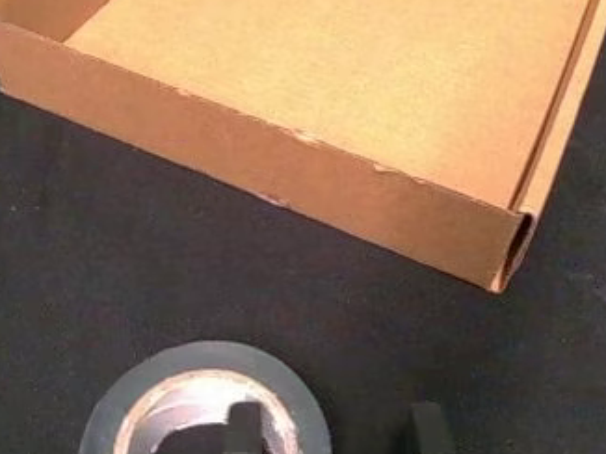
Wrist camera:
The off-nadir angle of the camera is 37°.
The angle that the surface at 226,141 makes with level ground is 89°.
